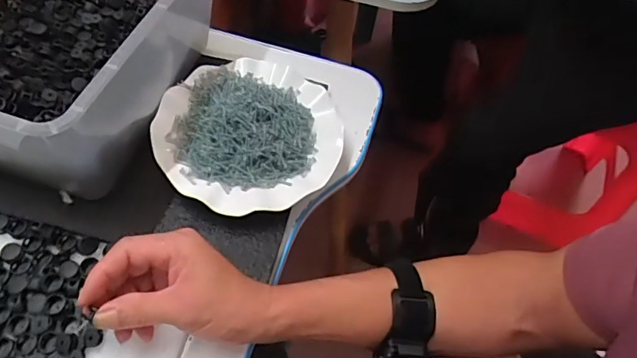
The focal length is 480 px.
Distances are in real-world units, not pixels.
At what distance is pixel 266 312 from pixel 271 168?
5.72 inches

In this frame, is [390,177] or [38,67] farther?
[390,177]

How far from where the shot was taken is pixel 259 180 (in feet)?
1.491

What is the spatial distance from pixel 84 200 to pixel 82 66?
0.167m

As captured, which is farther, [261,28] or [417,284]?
[261,28]

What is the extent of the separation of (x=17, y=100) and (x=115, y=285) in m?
0.231

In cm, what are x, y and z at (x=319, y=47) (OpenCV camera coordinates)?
(0.3, -44.8, 162.2)

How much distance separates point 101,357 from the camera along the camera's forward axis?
0.373m

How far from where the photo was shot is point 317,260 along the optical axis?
3.436ft

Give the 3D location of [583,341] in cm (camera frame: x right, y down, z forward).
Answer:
(20.8, 12.8, 39.3)

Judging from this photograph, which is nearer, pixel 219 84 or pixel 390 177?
pixel 219 84

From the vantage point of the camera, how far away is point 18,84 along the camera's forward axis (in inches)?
18.02

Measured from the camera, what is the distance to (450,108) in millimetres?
1305

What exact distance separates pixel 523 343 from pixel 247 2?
4.127 feet

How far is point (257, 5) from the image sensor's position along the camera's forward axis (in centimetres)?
143.4

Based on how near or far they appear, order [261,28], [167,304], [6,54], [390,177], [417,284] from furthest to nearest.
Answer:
[261,28]
[390,177]
[6,54]
[417,284]
[167,304]

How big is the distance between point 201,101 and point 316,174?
0.458 feet

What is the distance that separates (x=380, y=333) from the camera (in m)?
0.401

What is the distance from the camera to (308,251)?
104.5cm

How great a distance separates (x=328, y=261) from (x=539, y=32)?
601mm

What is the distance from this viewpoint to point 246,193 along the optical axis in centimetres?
44.7

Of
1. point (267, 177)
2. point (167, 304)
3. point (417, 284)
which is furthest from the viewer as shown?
point (267, 177)

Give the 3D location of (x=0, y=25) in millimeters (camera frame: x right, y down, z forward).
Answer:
(-365, -176, 533)
